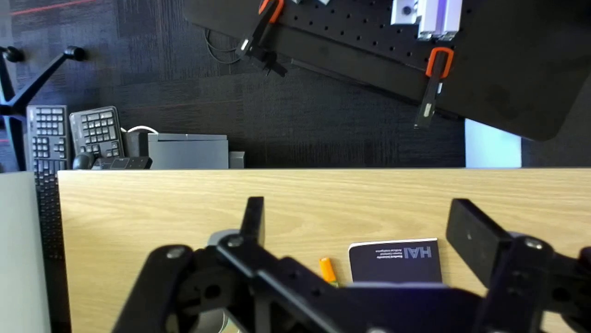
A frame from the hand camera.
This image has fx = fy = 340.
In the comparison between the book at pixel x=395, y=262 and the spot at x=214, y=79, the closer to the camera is the book at pixel x=395, y=262.
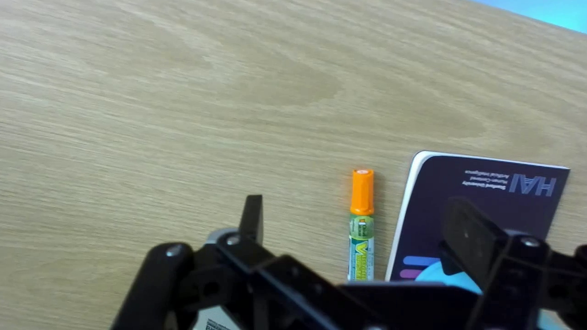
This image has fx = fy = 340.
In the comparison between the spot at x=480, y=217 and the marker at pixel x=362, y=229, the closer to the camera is the spot at x=480, y=217.
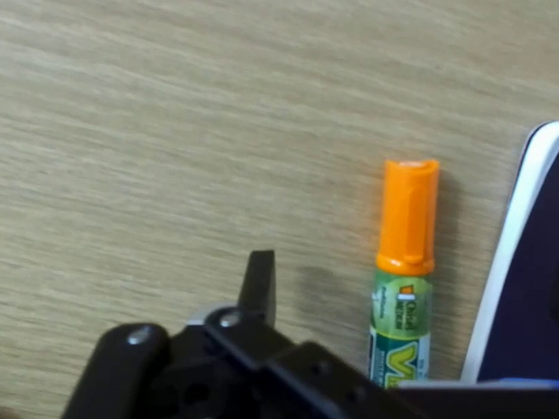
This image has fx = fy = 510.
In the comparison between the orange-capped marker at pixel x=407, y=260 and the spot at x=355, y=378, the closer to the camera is the spot at x=355, y=378.
